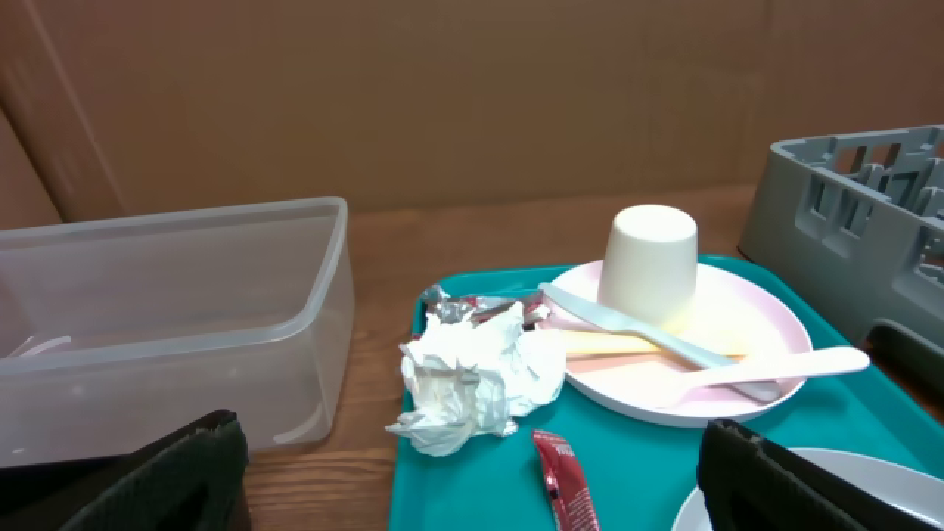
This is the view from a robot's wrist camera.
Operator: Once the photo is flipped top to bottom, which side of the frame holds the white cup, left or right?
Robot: right
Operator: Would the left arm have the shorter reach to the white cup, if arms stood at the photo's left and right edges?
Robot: no
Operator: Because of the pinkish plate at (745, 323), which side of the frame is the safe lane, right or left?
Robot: left
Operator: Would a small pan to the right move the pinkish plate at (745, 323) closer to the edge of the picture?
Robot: no
